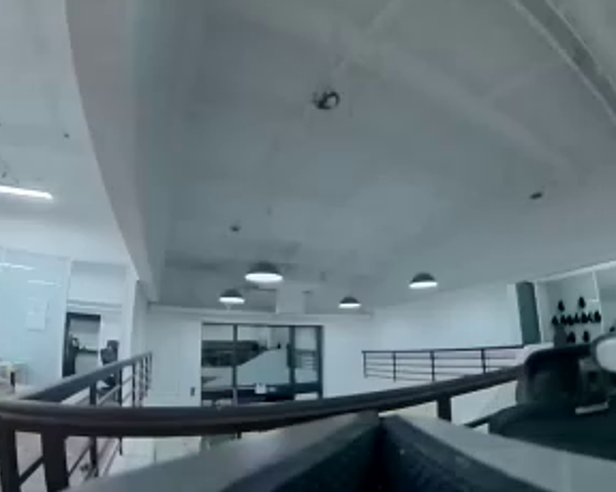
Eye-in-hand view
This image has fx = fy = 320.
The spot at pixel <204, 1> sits 2.08 meters from the camera.
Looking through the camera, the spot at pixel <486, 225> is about 4.80 meters away.
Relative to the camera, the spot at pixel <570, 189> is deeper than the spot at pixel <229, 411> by 2.96 meters.
